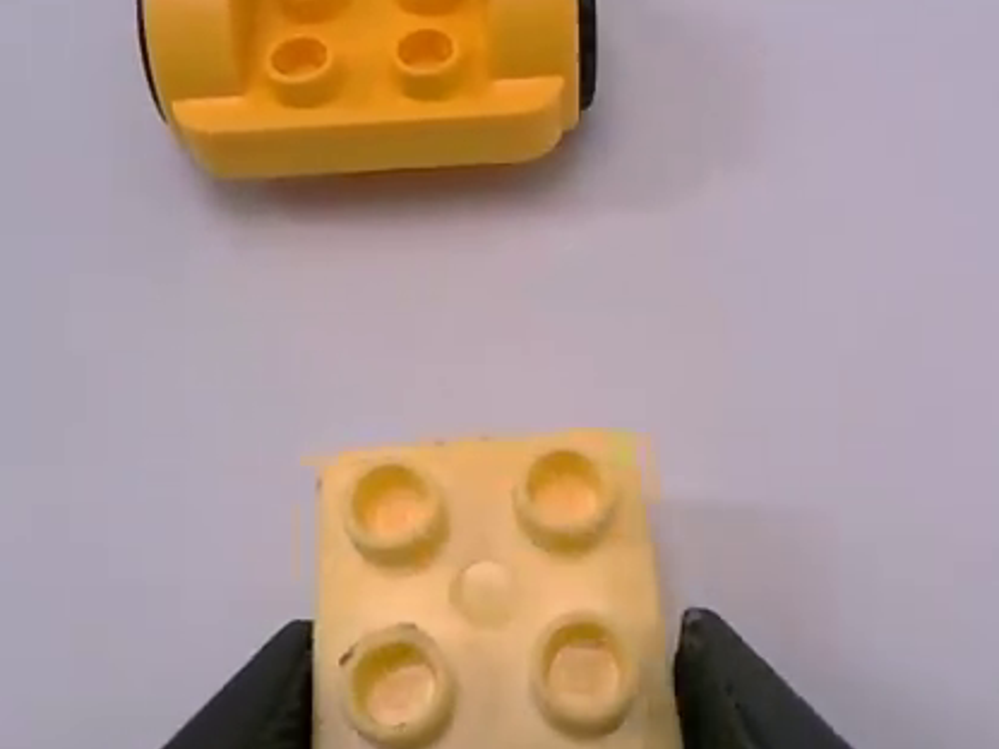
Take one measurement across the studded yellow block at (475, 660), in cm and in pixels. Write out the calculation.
Actual size ≈ 3.2 cm
Opposite edges: (315, 660), (663, 660)
Size in pixels = 663 − 315 = 348 px
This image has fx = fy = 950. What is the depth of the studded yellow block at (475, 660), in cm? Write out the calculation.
Depth = focal length × actual size / size in pixels = 950 × 3.2 / 348 = 8.7 cm
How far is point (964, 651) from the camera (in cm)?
10.2
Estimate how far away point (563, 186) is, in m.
0.138
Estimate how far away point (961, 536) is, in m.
0.109
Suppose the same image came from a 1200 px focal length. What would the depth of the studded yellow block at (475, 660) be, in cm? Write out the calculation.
Depth = focal length × actual size / size in pixels = 1200 × 3.2 / 348 = 11.0 cm
